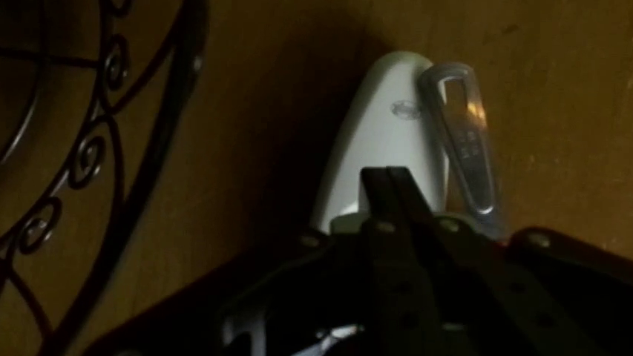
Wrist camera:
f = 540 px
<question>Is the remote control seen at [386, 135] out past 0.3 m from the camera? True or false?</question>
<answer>false</answer>
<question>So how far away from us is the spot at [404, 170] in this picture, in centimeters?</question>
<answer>16.6 cm</answer>
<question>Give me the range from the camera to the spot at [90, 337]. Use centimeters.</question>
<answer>21.6 cm</answer>
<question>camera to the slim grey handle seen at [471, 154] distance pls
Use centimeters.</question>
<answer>19.7 cm</answer>
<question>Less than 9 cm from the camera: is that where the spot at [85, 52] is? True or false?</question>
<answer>false</answer>
